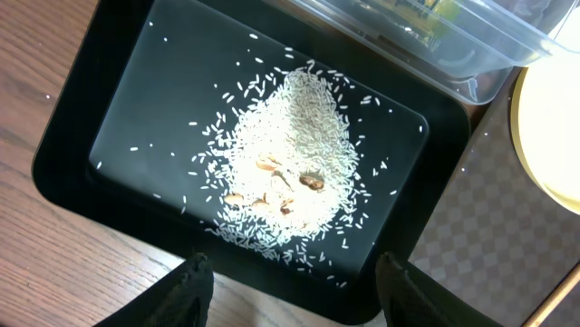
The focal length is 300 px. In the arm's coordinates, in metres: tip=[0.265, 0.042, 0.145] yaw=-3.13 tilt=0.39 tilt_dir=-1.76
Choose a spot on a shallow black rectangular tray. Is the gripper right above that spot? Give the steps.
Shallow black rectangular tray: pixel (69, 182)
Going straight down, the gripper lands at: (276, 190)
Offset right in the image ~ -0.158 m
Offset up in the image ~ 0.009 m
Image right, in the arm's axes = (cos(yaw), sin(yaw)) = (cos(-3.13), sin(-3.13)) = (-1.000, -0.012)
Image up, in the arm's axes = (-sin(yaw), cos(yaw)) = (0.012, -1.000)
Move = offset right * image right + offset up * image up = -0.158 * (-1.000, -0.012) + 0.009 * (0.012, -1.000) = (0.158, -0.007) m
Target = tip + move = (0.265, 0.042) + (0.158, -0.007) = (0.423, 0.035) m
Length of the move = sqrt(0.158**2 + (-0.007)**2) = 0.158 m
Lined up (within 0.02 m)? 0.158 >= 0.02, so no
